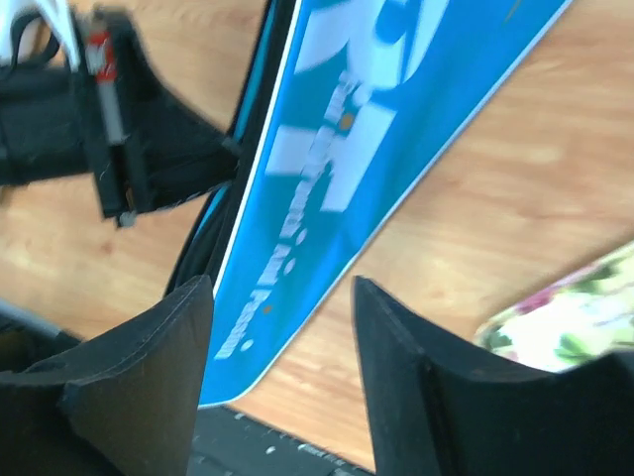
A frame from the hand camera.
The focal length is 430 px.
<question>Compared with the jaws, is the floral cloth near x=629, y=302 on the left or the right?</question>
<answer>Right.</answer>
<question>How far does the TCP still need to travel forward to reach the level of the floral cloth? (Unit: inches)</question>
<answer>2.8 in.</answer>
